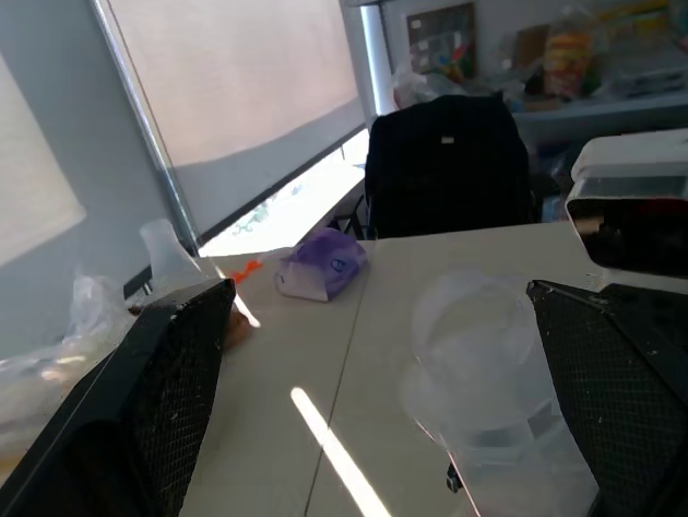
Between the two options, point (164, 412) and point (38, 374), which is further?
point (38, 374)

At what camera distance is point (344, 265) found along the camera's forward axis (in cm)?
64.9

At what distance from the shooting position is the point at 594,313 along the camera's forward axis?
7.8 cm

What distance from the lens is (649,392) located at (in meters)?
0.064

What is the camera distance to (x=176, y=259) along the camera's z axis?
0.675 m

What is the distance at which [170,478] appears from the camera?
0.067 m

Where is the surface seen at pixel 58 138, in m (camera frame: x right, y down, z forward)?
(-0.537, -0.227, 0.797)

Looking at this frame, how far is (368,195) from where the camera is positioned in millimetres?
1367

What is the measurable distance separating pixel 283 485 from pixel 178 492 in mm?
339

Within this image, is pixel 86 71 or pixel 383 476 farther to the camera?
pixel 86 71

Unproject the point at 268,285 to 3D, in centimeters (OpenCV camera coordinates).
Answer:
(-12.1, 4.4, 68.7)

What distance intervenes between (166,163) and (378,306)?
72.5 cm

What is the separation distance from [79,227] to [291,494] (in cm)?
70.7

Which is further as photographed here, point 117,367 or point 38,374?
point 38,374

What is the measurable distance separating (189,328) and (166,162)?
107.5 centimetres

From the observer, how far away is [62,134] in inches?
31.75

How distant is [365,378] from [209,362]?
1.320ft

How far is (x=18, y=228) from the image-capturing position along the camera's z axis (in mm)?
722

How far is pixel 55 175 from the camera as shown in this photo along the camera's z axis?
789mm

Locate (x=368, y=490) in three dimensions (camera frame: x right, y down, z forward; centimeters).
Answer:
(2.0, 19.1, 35.2)

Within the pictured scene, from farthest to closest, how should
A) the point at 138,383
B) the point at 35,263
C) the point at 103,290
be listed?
the point at 35,263 → the point at 103,290 → the point at 138,383

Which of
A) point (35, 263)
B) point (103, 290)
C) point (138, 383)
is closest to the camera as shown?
point (138, 383)
